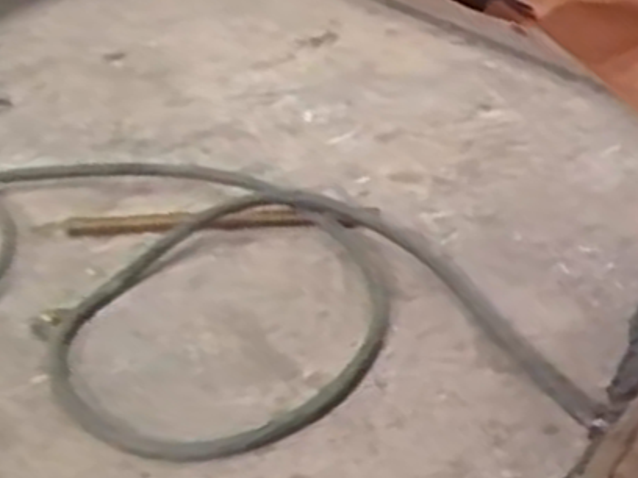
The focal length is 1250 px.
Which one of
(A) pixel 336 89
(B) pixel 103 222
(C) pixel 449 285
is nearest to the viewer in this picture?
(C) pixel 449 285

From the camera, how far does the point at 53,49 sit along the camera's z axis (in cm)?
74.8

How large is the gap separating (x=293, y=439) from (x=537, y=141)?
0.23 metres

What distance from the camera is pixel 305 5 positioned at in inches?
29.72

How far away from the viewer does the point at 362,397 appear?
20.14 inches

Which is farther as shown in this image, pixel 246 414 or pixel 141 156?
pixel 141 156

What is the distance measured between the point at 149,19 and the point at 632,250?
1.111ft

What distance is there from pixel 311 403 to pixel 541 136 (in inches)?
8.38

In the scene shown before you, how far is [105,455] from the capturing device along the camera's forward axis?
0.51 m

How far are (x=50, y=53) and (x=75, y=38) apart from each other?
0.063ft

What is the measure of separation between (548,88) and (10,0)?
0.33 m

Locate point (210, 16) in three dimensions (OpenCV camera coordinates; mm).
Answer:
(-65, -133, 756)

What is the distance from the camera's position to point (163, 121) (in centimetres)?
68.3

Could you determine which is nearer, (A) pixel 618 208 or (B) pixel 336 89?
(A) pixel 618 208

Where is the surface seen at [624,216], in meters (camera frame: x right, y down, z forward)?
(0.144, -0.011, 0.581)

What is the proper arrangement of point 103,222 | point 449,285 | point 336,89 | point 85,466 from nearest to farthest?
point 85,466
point 449,285
point 103,222
point 336,89

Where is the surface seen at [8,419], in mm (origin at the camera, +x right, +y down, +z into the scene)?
(-129, 75, 530)

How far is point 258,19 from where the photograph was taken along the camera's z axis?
2.456ft

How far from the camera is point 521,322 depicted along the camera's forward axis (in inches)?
21.19

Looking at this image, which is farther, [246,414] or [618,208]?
[618,208]

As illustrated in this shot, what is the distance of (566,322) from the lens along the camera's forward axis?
0.54 metres

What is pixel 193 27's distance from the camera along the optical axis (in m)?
0.75

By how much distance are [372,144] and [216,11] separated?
0.17 metres
